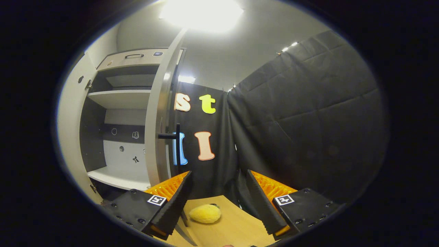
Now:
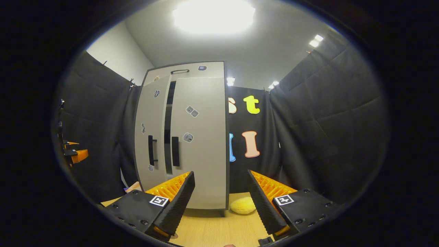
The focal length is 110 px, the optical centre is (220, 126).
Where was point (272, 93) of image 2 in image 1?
[230, 93]
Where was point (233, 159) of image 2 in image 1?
[184, 162]
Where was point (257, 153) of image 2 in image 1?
[212, 155]
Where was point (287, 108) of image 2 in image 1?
[246, 108]
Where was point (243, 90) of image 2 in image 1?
[201, 88]
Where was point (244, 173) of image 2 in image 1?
[199, 178]
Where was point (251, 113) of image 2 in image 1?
[206, 112]
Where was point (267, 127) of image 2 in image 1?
[223, 128]
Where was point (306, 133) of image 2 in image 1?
[267, 134]
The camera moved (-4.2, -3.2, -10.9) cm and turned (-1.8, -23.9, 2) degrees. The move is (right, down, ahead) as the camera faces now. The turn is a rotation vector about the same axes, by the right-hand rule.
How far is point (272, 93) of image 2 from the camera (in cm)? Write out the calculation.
In image 1: (230, 93)
Lens distortion: too large to triangulate
Depth by eye ≈ 114.9 cm
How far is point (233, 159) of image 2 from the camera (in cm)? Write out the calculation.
In image 1: (184, 162)
Lens distortion: too large to triangulate
Depth by eye ≈ 97.7 cm
